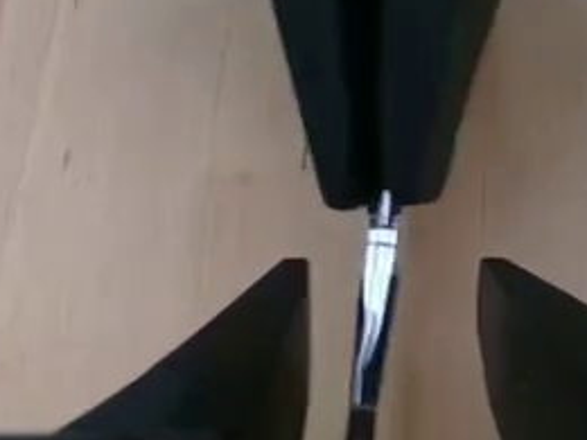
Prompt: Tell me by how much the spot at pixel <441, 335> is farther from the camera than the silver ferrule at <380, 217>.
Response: by 3.4 cm

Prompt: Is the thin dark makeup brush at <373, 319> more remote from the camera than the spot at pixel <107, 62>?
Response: no

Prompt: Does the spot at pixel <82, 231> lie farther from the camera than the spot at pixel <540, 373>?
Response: yes

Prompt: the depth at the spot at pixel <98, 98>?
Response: I'd say 18.1 cm.

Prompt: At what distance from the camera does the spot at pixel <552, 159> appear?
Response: The depth is 14.0 cm.

